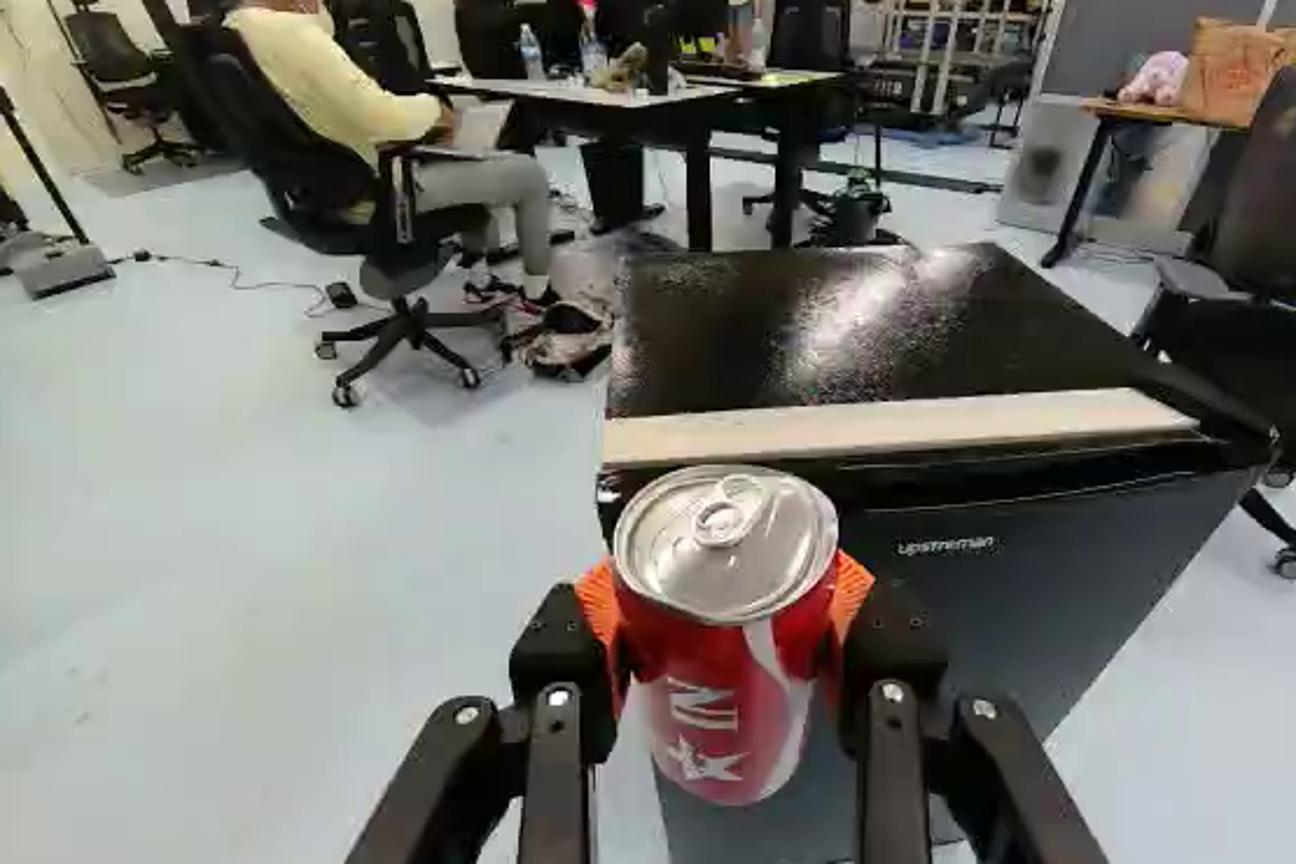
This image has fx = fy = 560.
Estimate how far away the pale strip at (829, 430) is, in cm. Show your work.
Real size ≈ 42.2 cm
Endpoints: (604, 444), (1178, 410)
Size in the image = √((1178 − 604)² + (444 − 410)²) = 575 px
Depth = focal length × real size / size in the image = 560 × 42.2 / 575 = 41.1 cm
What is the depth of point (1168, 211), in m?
2.86
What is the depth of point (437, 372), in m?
2.02
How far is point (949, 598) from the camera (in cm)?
42.8
